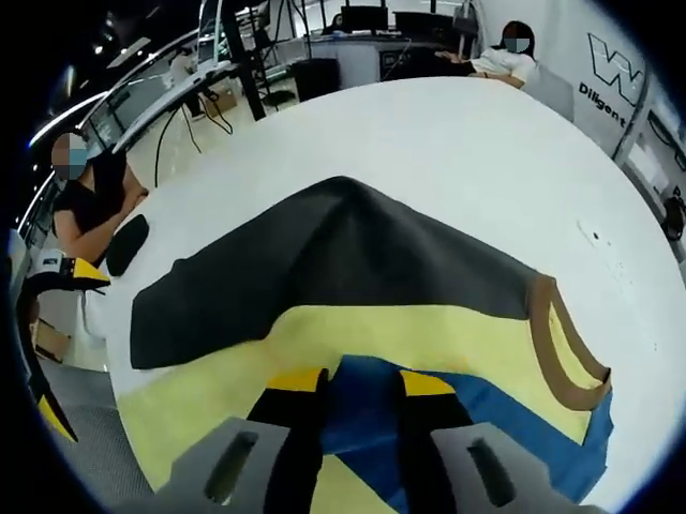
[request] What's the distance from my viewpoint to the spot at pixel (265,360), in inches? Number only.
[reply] 4.9
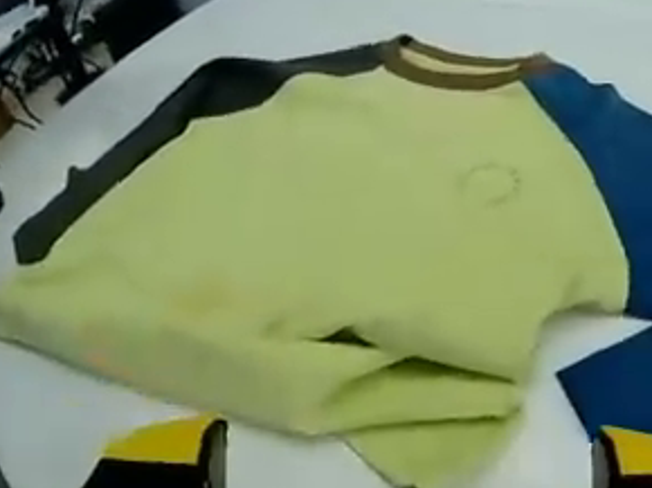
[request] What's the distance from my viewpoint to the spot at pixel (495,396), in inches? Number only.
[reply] 6.5
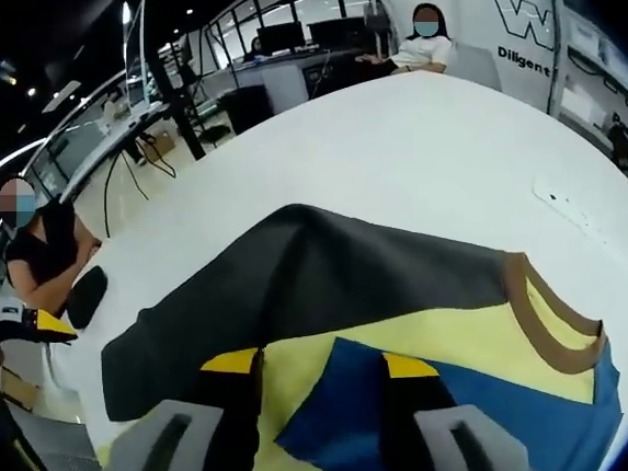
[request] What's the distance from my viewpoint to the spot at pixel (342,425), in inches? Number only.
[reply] 3.6
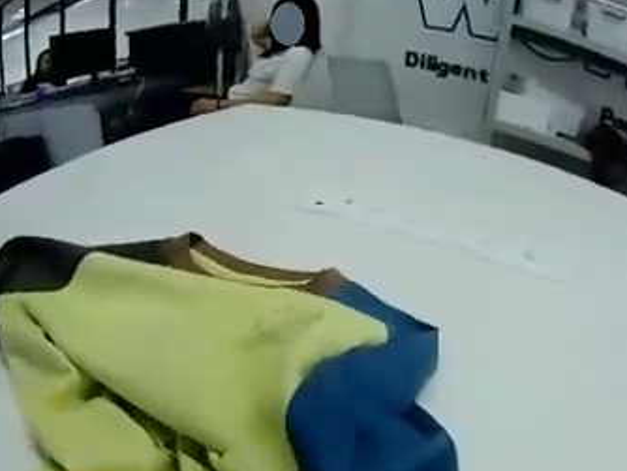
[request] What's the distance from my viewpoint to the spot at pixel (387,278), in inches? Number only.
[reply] 12.0
